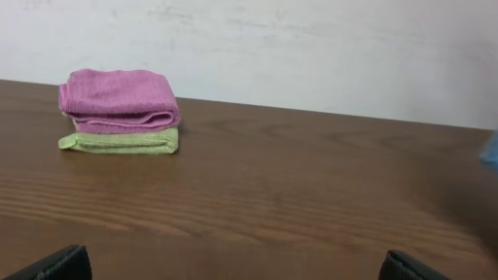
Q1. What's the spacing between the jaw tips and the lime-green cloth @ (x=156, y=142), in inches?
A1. It measures 14.3 in.

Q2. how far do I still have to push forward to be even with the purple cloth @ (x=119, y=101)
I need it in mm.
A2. Approx. 346 mm.

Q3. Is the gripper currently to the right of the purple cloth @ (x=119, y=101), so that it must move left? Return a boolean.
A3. true

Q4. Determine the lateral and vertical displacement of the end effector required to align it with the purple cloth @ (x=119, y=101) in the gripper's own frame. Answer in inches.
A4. To line the gripper up with the purple cloth @ (x=119, y=101) in its own frame, it should move 6.1 in left and 2.2 in down.

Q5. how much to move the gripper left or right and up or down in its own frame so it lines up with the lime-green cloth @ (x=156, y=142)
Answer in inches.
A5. Move the gripper 4.2 in left and 4.3 in down.

